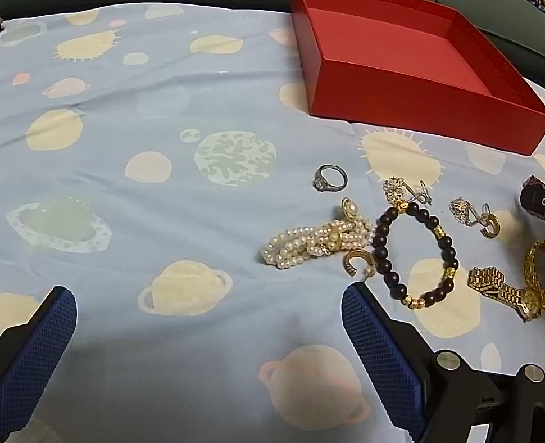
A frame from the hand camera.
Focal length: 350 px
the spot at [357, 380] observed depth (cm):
14.8
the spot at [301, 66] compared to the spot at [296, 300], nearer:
spot at [296, 300]
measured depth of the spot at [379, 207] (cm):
21.0
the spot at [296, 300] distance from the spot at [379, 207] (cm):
8.3
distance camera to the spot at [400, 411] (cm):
7.5
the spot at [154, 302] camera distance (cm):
15.6
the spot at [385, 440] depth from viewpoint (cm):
13.2
